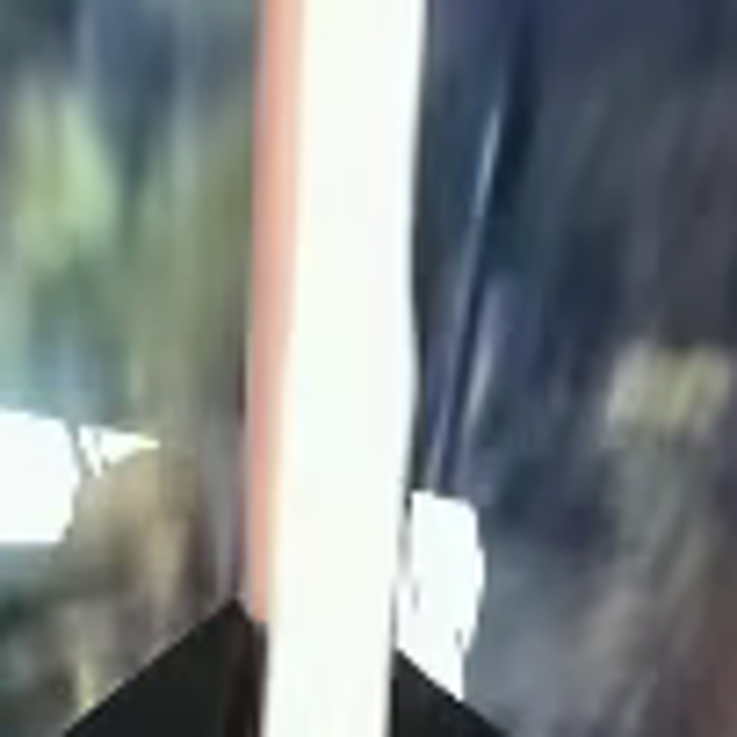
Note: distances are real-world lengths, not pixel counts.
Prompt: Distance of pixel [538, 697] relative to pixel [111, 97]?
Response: Approx. 12.0 cm

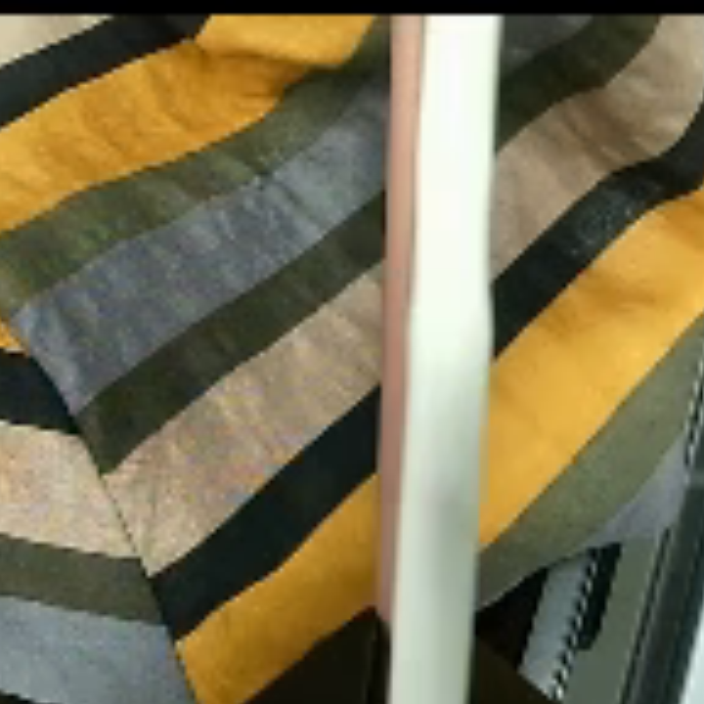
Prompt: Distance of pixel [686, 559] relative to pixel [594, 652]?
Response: Approx. 3.5 cm

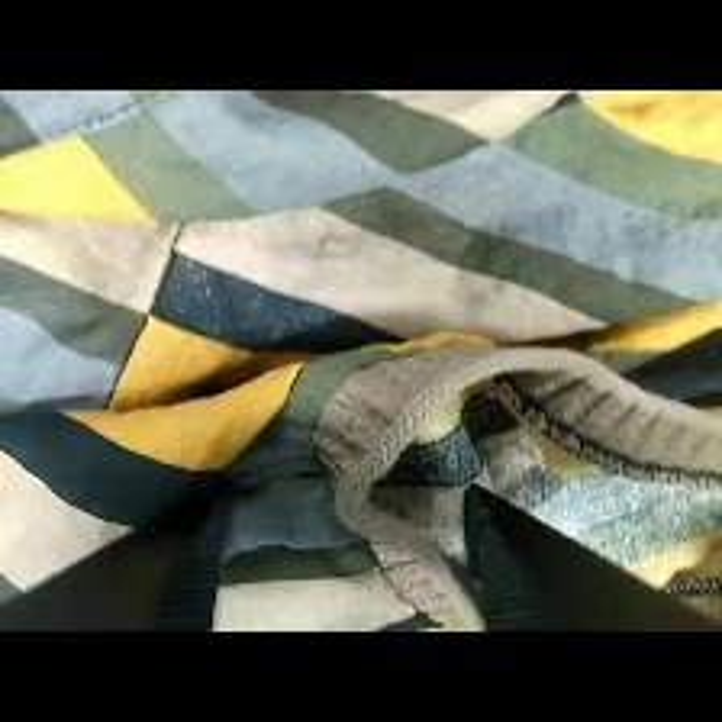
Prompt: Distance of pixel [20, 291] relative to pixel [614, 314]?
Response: Approx. 14.2 cm

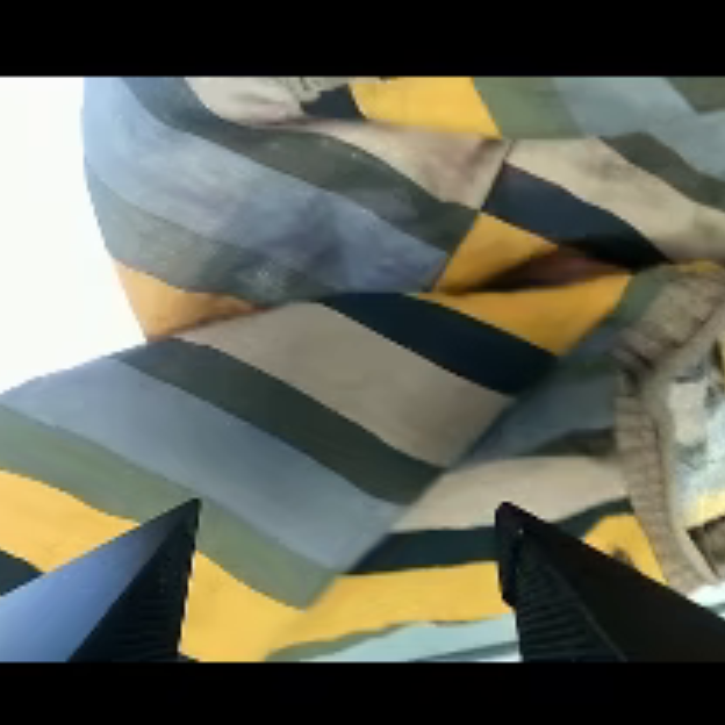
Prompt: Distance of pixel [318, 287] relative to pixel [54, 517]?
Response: Approx. 9.3 cm

